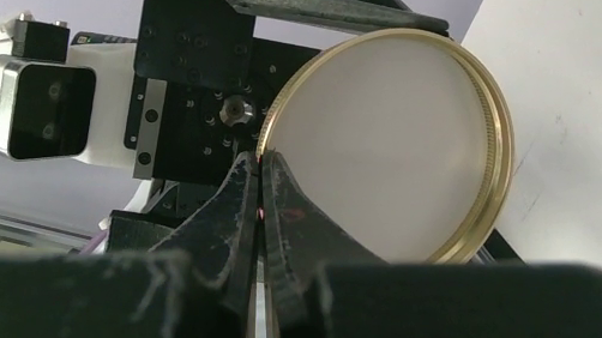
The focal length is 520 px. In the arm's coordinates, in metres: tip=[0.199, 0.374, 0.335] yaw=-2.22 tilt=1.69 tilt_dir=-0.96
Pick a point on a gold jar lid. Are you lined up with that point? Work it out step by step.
Gold jar lid: at (387, 127)
Spot straight below the gripper: (486, 226)
Offset right in the image ≈ 0.014 m (as if seen from straight overhead; perspective puts the point's pixel left of the landing spot)
Offset up in the image ≈ 0.015 m
Image right, in the arm's axes = (cos(yaw), sin(yaw)) = (cos(-2.22), sin(-2.22)) = (-0.605, -0.797)
Image up, in the arm's axes = (-sin(yaw), cos(yaw)) = (0.797, -0.605)
Move = offset right × image right + offset up × image up = 0.014 × (-0.605, -0.797) + 0.015 × (0.797, -0.605) = (0.003, -0.020) m
Target = tip + move = (0.199, 0.374) + (0.003, -0.020) = (0.202, 0.354) m
Length of the move = √(0.003² + (-0.020)²) = 0.02022 m
Lined up (within 0.02 m)? 0.02022 ≥ 0.02, so no
